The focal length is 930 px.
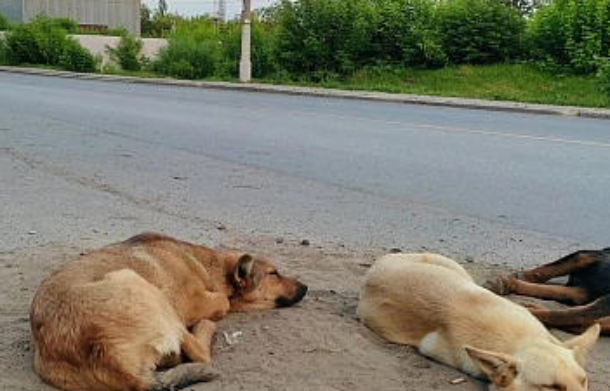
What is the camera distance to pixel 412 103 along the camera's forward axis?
77.0ft

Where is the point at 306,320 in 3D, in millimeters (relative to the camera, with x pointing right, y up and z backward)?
(5, -643, -4818)

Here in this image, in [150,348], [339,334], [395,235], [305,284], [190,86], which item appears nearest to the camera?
[150,348]

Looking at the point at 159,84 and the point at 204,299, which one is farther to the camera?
the point at 159,84

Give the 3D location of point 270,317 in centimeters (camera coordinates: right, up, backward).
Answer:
(-18, -63, -487)

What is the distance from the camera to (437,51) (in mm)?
30945

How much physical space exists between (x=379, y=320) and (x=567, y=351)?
0.96 metres

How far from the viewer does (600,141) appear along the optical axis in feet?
46.4

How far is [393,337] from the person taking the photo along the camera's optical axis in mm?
4570

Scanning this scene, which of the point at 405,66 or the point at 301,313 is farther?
the point at 405,66

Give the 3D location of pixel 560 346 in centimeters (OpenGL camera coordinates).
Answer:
(109, -65, -411)

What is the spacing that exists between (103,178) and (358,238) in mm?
3452

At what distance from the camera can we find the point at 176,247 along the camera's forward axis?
484 cm

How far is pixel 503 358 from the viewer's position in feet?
13.1

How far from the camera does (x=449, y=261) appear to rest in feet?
17.1

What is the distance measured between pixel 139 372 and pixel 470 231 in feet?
13.2

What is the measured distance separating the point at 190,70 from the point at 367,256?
107 feet

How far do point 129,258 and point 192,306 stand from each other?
1.31ft

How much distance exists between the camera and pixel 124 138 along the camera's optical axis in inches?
508

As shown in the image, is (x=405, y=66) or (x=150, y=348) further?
(x=405, y=66)

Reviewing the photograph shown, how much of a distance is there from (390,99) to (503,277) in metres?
19.1

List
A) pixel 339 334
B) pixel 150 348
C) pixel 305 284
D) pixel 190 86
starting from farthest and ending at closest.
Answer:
pixel 190 86
pixel 305 284
pixel 339 334
pixel 150 348

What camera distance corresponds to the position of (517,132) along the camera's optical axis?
1541cm
